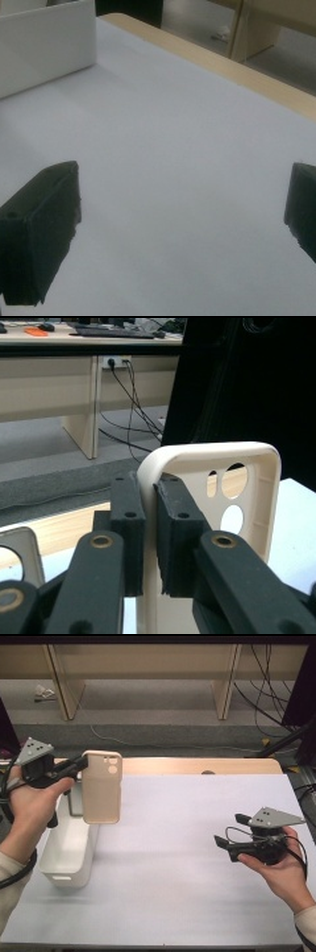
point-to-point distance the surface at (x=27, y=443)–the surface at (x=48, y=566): 1.79m
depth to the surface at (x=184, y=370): 1.44m
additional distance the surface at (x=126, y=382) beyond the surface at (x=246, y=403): 0.27m
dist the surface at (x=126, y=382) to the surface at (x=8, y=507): 0.96m
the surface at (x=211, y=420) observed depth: 1.52m
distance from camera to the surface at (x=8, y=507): 1.38m
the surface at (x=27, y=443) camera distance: 1.94m
